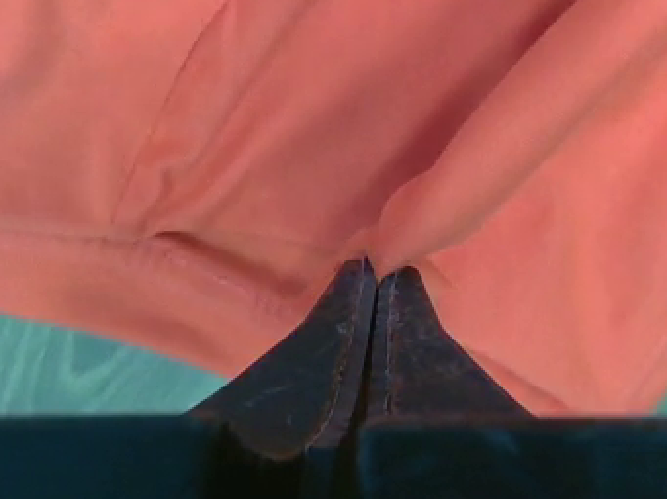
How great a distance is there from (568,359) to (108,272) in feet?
0.393

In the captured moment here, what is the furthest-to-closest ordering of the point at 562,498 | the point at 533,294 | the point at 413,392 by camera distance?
the point at 533,294
the point at 413,392
the point at 562,498

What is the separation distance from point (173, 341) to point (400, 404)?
132mm

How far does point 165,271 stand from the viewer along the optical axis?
197 mm

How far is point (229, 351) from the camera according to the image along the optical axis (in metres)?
0.206

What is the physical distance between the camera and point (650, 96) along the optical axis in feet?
0.568

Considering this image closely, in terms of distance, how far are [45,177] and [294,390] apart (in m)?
0.115

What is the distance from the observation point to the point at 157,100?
7.11 inches

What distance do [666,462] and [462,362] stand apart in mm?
62

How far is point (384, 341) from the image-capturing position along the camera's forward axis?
0.102m

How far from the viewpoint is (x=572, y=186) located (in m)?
0.182

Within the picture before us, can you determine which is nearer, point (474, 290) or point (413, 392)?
point (413, 392)

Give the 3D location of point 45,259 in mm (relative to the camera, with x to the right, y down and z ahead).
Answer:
(-68, 2, 191)

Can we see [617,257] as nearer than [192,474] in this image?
No

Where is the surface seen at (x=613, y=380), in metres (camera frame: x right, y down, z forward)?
(0.077, 0.036, 0.206)

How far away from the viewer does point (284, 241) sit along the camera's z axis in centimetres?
19.8

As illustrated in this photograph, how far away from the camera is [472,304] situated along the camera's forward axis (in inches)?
7.73

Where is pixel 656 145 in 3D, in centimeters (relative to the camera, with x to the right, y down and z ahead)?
(7.9, -2.5, 17.9)

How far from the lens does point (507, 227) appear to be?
187 millimetres

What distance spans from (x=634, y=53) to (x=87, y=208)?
0.427 feet

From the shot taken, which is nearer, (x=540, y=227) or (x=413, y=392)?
(x=413, y=392)

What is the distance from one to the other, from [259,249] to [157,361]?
5.2cm

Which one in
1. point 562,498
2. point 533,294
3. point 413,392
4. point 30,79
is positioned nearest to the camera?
point 562,498
